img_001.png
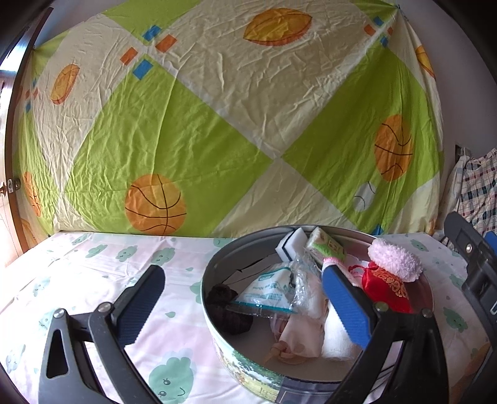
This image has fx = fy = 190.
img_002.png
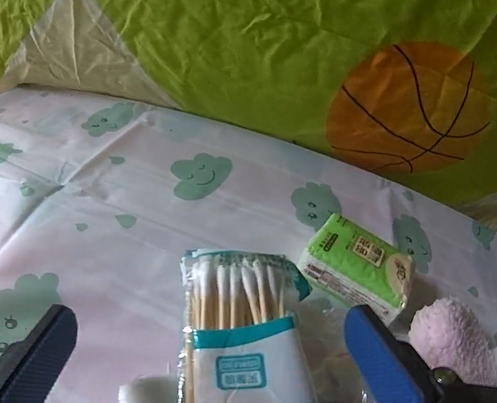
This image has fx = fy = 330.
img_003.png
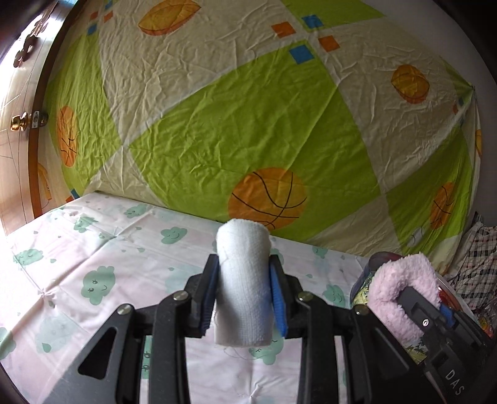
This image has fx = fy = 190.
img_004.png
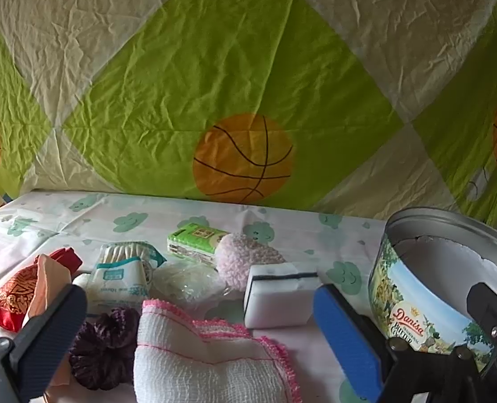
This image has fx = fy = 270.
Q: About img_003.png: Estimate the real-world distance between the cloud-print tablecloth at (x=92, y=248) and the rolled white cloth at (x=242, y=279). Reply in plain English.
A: About 26.5 cm, straight-line.
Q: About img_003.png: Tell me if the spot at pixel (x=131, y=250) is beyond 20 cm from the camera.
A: Yep
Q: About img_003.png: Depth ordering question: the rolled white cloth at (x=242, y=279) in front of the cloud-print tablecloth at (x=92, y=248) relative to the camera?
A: Yep
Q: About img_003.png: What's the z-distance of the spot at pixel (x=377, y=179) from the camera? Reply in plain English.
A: 32.1 cm or so.
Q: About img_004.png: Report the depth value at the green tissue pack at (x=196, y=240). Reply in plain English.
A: Looks like 28.7 cm.
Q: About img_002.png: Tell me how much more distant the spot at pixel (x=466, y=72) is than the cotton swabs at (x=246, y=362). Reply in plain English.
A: The spot at pixel (x=466, y=72) is 9.4 cm farther back.
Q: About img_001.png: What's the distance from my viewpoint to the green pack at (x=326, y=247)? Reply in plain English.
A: 25.7 cm, roughly.
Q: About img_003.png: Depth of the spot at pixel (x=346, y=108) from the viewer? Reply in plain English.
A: It's about 27.3 cm away.
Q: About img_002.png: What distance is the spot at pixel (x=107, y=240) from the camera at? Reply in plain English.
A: About 17.9 cm from the camera.
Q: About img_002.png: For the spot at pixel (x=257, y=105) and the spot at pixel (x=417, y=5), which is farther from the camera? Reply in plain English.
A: the spot at pixel (x=257, y=105)
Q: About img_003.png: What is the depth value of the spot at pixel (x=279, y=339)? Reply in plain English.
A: Roughly 17.7 cm.
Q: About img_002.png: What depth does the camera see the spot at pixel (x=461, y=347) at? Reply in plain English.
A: It's about 12.1 cm away.
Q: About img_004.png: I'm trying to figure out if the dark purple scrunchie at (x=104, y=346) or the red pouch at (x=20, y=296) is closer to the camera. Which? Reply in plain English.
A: The dark purple scrunchie is closest.
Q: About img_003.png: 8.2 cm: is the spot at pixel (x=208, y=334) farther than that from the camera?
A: Yep
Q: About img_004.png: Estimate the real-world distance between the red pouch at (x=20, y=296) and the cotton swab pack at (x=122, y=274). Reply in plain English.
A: It comes to 9.6 cm.
